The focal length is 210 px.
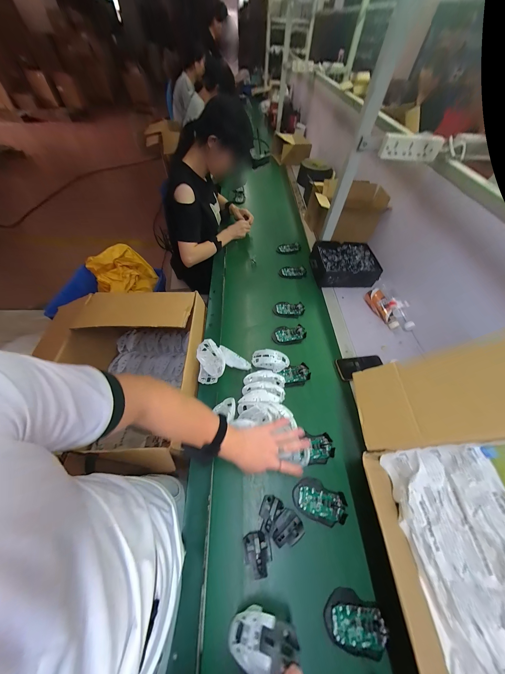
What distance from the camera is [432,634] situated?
1.121 ft

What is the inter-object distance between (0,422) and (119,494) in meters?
0.24

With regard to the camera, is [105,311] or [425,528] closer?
[425,528]

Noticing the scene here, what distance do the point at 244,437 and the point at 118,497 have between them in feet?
0.72

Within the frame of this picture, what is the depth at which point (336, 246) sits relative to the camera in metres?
0.90

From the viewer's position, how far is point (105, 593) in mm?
220

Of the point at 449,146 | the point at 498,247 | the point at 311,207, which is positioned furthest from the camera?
the point at 311,207

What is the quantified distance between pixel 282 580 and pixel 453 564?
0.31 meters

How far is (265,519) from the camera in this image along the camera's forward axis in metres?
0.46

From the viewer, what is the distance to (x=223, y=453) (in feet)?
1.34

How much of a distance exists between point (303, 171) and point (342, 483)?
1.61m

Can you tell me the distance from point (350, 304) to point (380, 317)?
0.11 m

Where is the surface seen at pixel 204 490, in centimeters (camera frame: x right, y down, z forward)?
(-11.0, 35.0, 48.9)

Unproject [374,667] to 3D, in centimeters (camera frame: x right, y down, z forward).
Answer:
(20.3, 55.2, 35.8)

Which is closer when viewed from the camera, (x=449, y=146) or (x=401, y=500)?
(x=401, y=500)

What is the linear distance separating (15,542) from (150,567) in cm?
22.0

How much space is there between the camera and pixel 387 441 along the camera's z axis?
40.1cm

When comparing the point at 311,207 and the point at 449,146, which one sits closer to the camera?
the point at 449,146

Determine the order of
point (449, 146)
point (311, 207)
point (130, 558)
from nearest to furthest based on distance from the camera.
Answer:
point (130, 558)
point (449, 146)
point (311, 207)

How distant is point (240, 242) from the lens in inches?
39.80

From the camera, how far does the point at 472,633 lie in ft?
1.04

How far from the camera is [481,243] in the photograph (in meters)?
0.80

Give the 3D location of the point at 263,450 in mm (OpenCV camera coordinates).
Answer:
(22, 232, 438)
